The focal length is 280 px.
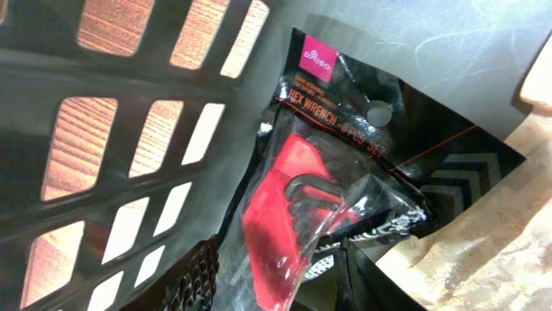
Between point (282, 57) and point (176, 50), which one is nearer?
point (176, 50)

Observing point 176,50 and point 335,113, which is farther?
point 335,113

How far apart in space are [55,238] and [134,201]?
0.077 feet

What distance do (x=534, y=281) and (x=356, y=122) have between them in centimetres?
7.5

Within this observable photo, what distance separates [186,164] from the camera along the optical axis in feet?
0.350

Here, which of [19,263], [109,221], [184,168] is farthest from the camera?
[184,168]

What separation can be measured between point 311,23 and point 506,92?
72 mm

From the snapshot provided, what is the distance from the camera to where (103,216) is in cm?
8.2

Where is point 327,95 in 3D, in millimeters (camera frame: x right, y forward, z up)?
(19, 104, 23)

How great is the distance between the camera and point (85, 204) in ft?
0.242

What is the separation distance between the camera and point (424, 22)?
0.097 metres

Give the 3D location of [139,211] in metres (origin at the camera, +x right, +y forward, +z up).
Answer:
(-0.048, 0.097, -0.019)

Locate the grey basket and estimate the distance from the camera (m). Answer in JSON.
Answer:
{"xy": [129, 130], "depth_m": 0.073}

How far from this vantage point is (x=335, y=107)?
10.4 cm

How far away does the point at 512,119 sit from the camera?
0.310ft

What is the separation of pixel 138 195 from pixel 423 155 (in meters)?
0.099

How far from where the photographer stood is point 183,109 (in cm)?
8.6

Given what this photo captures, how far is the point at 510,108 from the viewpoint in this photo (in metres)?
0.095
